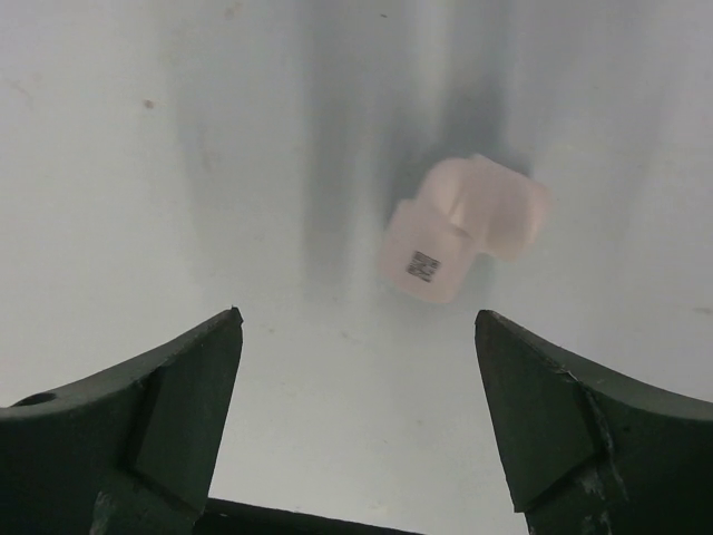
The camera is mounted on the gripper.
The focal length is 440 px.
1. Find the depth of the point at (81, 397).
roughly 0.076 meters
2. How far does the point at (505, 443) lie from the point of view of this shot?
roughly 0.121 meters
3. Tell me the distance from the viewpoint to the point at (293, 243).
roughly 0.213 meters
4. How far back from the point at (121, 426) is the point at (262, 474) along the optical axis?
roughly 0.199 meters
